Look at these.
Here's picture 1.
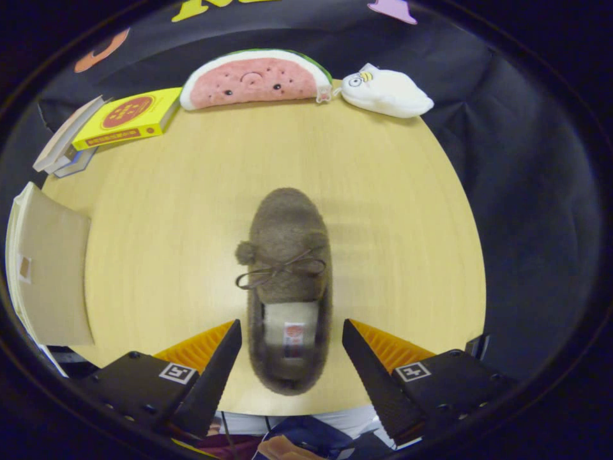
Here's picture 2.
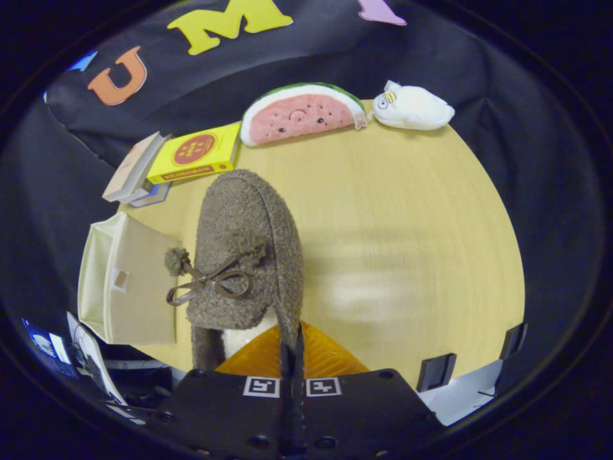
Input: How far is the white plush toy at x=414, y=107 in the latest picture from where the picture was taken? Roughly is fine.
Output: From where the picture was taken, the white plush toy at x=414, y=107 in the latest picture is about 0.33 m away.
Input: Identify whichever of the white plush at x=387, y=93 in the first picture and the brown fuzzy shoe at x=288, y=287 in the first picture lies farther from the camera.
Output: Depth comparison of the white plush at x=387, y=93 in the first picture and the brown fuzzy shoe at x=288, y=287 in the first picture: the farther is the white plush.
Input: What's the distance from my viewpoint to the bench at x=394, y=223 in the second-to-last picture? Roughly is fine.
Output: The depth of the bench at x=394, y=223 in the second-to-last picture is 0.28 m.
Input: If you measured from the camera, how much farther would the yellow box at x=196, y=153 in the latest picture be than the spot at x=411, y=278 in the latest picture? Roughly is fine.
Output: Relative to the spot at x=411, y=278 in the latest picture, the yellow box at x=196, y=153 in the latest picture is further back by 0.18 m.
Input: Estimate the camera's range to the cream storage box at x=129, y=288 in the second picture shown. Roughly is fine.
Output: The distance between the lens and the cream storage box at x=129, y=288 in the second picture shown is 0.24 m.
